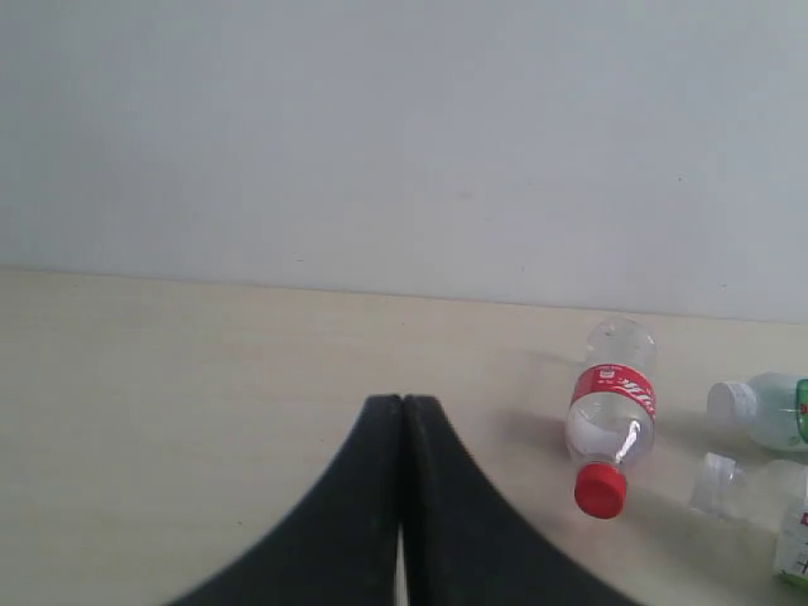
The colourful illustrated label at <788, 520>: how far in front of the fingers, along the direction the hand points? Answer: Roughly 9.7 in.
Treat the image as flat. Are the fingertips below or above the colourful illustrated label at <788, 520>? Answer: Above.
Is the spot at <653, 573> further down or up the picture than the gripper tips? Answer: Down.
